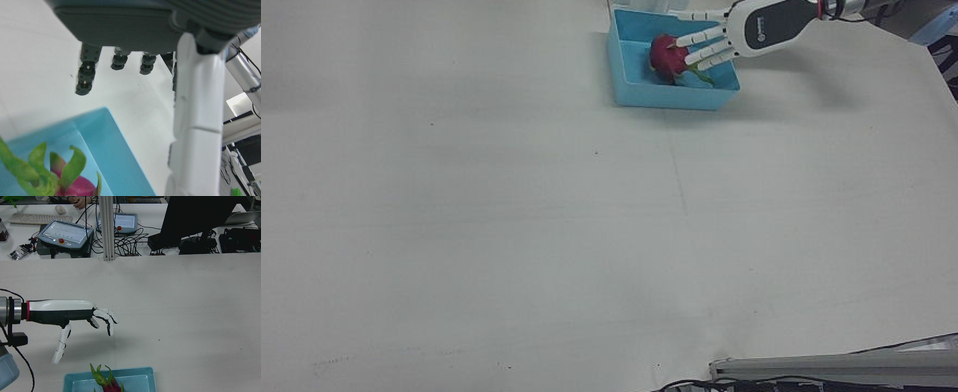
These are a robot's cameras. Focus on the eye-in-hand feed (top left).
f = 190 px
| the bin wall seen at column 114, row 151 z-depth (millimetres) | 390 |
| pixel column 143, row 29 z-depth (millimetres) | 93 |
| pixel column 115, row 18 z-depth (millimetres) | 86 |
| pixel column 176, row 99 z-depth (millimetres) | 85 |
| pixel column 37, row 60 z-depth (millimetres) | 472 |
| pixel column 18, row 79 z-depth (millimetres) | 405 |
